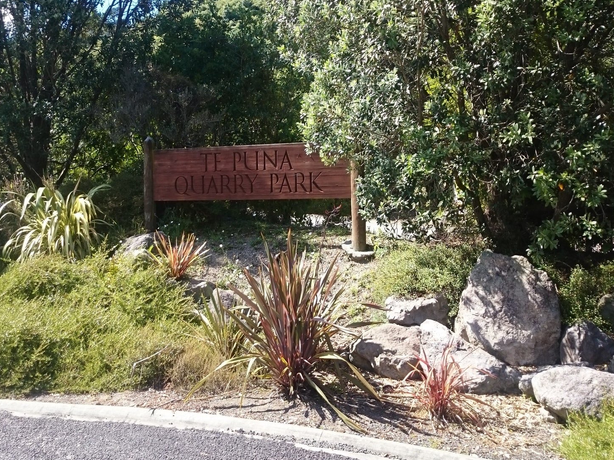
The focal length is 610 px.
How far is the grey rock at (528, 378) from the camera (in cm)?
488.3
